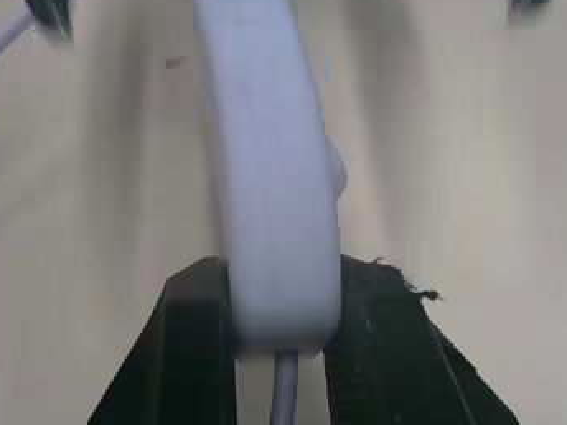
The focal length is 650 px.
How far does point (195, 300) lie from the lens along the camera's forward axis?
76 millimetres

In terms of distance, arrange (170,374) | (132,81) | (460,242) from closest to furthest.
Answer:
(170,374) → (460,242) → (132,81)

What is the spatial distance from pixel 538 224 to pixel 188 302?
10.4 centimetres

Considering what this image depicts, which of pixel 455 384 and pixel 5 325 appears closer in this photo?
pixel 455 384

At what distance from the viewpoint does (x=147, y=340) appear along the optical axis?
2.83 inches

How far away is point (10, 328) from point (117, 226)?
3.7 cm

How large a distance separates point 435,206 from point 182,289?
0.094m

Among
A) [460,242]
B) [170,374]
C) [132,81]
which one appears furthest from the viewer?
[132,81]

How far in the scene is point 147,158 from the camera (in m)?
0.175

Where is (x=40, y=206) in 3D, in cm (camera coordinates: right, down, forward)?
(-6.6, -0.2, 17.1)

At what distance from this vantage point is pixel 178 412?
64 mm

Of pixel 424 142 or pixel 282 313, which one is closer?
pixel 282 313

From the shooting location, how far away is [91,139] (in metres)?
0.179

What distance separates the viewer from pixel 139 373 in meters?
0.068

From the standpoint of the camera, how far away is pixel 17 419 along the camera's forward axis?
145mm

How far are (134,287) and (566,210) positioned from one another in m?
0.103

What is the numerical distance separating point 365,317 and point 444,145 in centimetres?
10.1

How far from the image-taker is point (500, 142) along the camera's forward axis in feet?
0.541

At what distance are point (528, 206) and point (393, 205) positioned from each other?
0.100ft

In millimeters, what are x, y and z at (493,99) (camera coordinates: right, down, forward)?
(53, -29, 171)

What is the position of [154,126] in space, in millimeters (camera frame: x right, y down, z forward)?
(-36, -24, 179)

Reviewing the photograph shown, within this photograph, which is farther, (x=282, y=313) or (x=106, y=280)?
(x=106, y=280)

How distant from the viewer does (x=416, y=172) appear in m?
0.163
